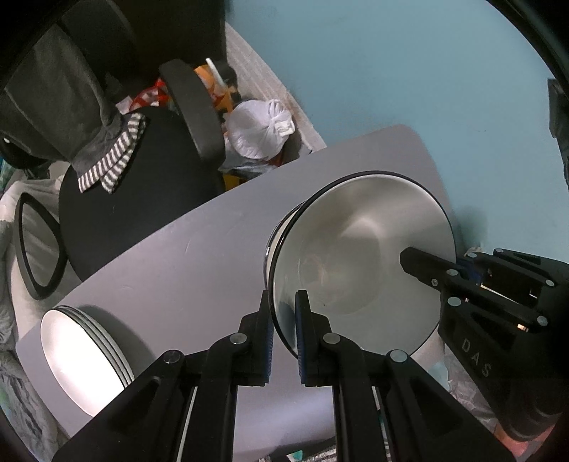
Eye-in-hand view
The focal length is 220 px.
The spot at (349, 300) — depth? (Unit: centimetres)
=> 15.0 cm.
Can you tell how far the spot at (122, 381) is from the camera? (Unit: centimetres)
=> 16.0 cm.
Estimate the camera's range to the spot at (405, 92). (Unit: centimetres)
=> 23.3 cm.
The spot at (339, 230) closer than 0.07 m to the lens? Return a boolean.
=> False
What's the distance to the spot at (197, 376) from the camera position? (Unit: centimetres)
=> 6.4 cm.
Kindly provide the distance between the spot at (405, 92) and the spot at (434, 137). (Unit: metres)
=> 0.080 m.
